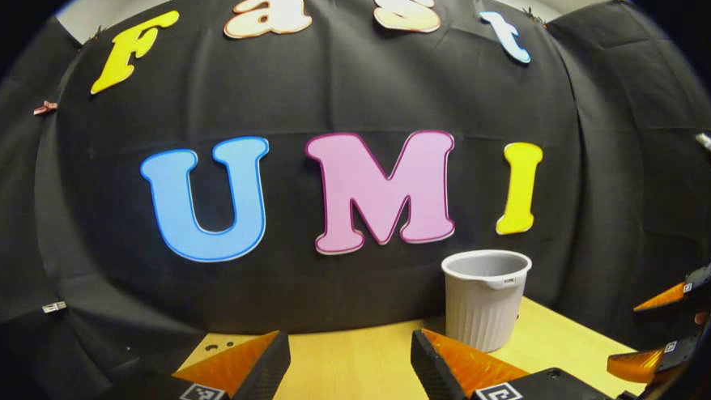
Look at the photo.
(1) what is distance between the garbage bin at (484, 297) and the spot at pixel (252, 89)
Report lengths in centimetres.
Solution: 73.2 cm
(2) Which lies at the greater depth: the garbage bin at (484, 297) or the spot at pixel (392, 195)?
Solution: the spot at pixel (392, 195)
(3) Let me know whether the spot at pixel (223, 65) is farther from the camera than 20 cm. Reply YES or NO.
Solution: YES
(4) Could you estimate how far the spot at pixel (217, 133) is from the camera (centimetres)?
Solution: 51.6 cm
